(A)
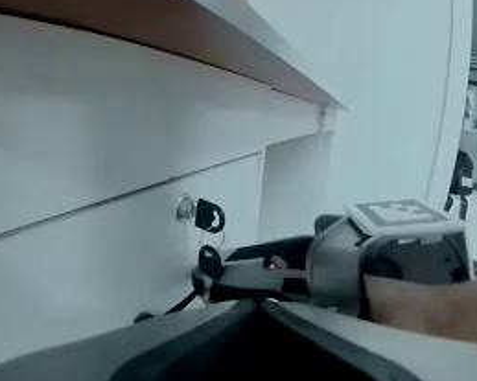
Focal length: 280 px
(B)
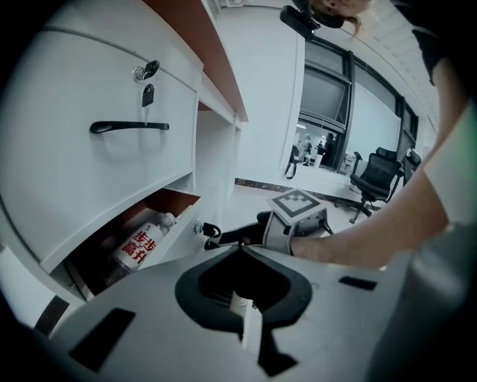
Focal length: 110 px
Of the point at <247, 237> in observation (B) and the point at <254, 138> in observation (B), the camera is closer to the point at <247, 237> in observation (B).
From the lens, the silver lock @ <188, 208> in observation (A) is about 20.3 centimeters away.
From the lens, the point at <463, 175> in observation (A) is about 122.6 centimeters away.
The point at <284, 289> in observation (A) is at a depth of 15.9 centimeters.
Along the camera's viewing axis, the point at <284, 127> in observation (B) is 113.7 centimeters out.
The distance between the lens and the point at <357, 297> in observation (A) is 12.9 centimeters.
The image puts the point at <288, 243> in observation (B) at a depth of 10.3 centimeters.
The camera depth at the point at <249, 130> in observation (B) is 119.8 centimeters.
